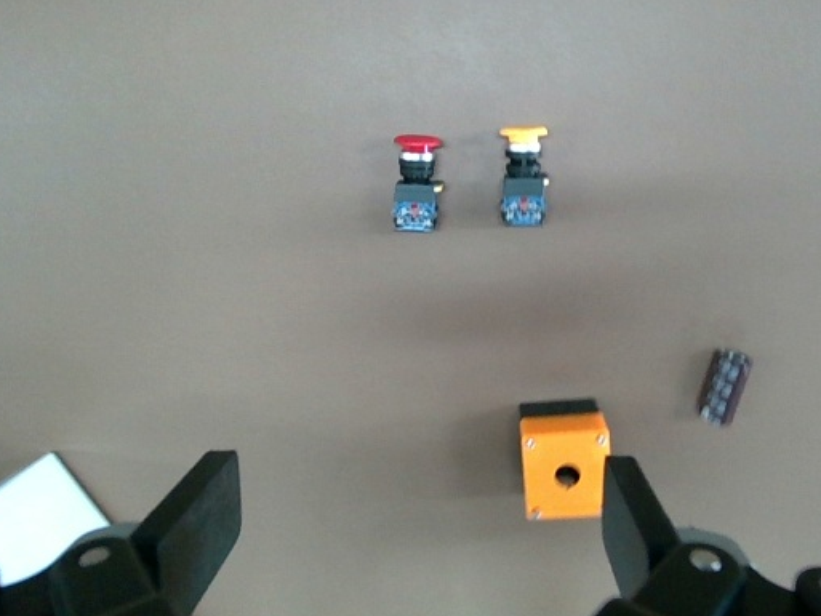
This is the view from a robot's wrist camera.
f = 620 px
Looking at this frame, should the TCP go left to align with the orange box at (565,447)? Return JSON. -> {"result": false}
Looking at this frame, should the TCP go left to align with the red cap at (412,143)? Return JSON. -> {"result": true}
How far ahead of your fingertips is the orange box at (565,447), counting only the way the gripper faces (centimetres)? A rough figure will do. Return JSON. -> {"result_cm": 33}
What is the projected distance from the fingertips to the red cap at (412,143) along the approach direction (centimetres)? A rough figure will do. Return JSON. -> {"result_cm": 35}
